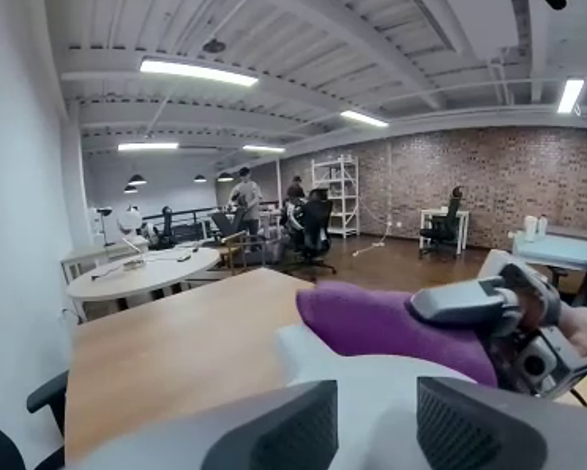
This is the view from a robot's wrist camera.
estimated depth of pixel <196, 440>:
6 cm
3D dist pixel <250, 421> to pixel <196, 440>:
2 cm
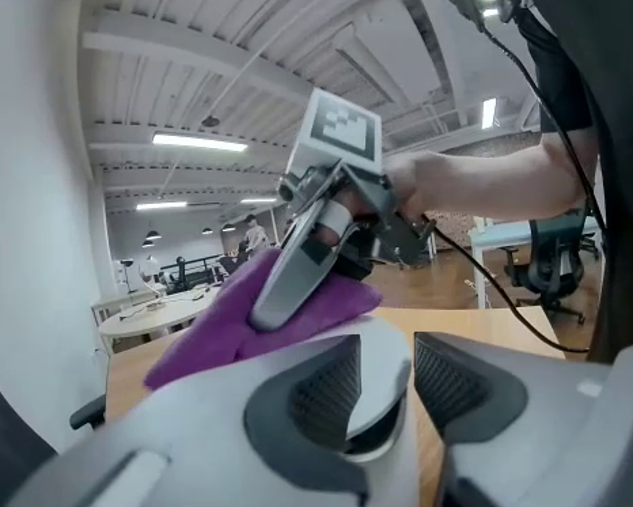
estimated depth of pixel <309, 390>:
8 cm
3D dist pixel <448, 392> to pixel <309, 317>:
10 cm
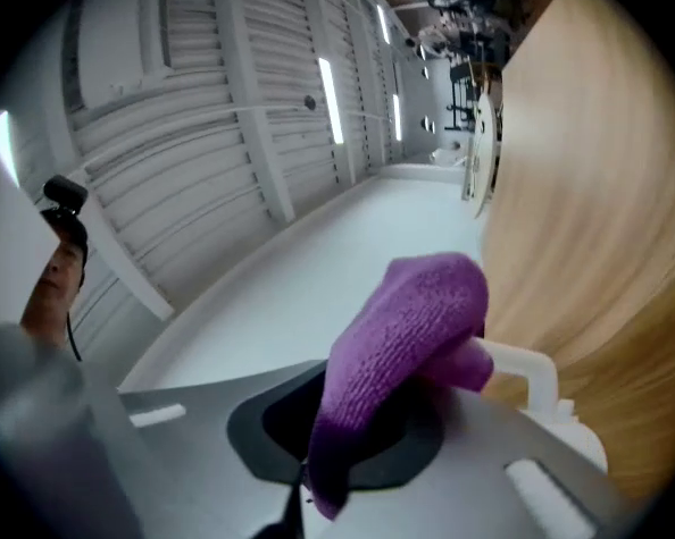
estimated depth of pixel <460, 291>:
7 cm
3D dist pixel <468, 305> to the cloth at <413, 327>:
3 cm
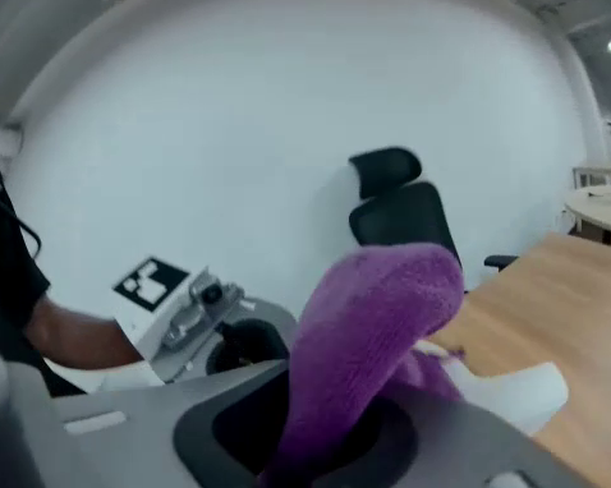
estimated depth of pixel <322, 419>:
6 cm
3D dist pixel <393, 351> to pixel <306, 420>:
5 cm
